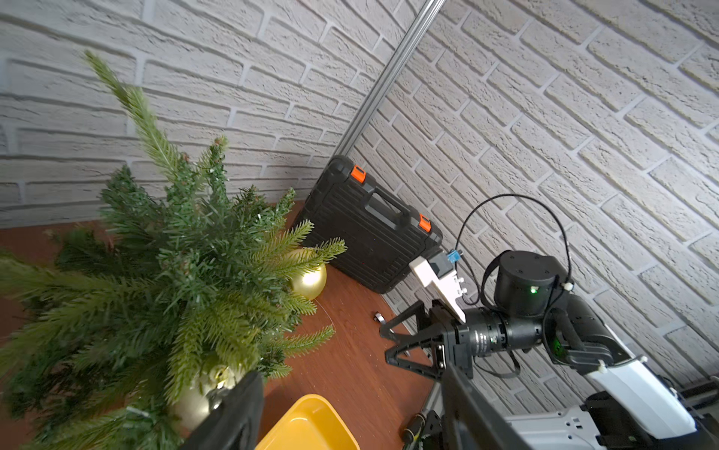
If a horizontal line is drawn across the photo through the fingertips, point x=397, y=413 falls below it.
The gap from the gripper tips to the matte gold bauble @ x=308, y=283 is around 7.2 inches.
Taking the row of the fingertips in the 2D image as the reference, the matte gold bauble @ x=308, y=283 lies above it.
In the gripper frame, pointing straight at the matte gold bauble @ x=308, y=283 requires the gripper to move down.
